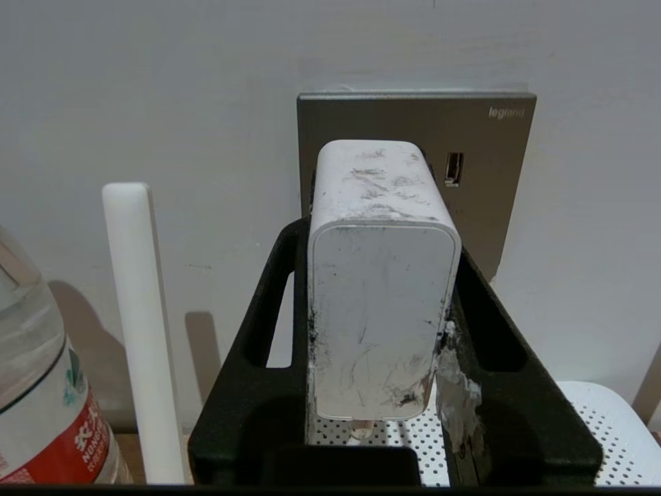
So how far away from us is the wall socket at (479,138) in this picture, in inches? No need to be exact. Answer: 7in, roughly.
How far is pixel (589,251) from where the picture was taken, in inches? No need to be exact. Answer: I'd estimate 8in.
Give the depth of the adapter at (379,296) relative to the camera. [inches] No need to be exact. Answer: Approximately 3in.
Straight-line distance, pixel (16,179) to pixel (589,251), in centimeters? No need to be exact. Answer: Roughly 26cm.
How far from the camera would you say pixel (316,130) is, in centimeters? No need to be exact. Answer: Somewhere near 17cm.
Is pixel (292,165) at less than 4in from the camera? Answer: no
